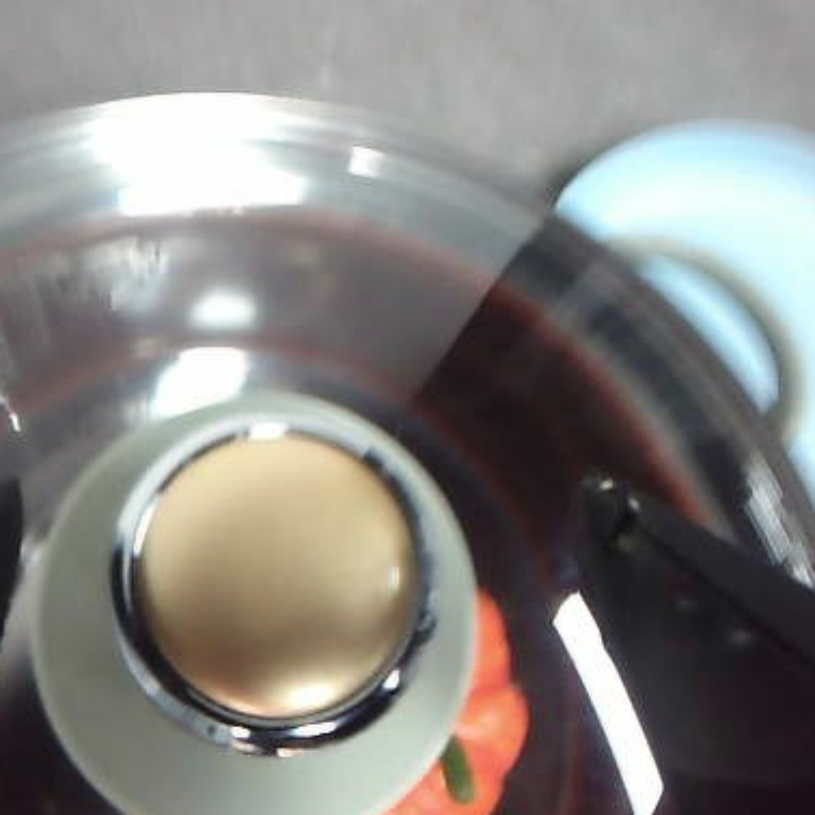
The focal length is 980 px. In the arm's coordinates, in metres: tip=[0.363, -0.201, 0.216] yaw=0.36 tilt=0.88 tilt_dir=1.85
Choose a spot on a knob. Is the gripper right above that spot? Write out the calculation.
Knob: pixel (277, 578)
Going straight down, the gripper lands at: (296, 521)
Gap right in the picture ≈ -0.002 m
Gap up in the picture ≈ -0.009 m
Picture right, in the arm's axes = (cos(yaw), sin(yaw)) = (cos(0.36), sin(0.36)) = (0.936, 0.352)
Picture up, in the arm's axes = (-sin(yaw), cos(yaw)) = (-0.352, 0.936)
Move = gap right · picture right + gap up · picture up = -0.002 · (0.936, 0.352) + (-0.009) · (-0.352, 0.936) = (0.001, -0.009) m
Goal = tip + move = (0.363, -0.201) + (0.001, -0.009) = (0.364, -0.210) m
Distance to move = √(0.001² + (-0.009)²) = 0.009 m
Lined up (within 0.02 m)? 0.009 < 0.02, so yes
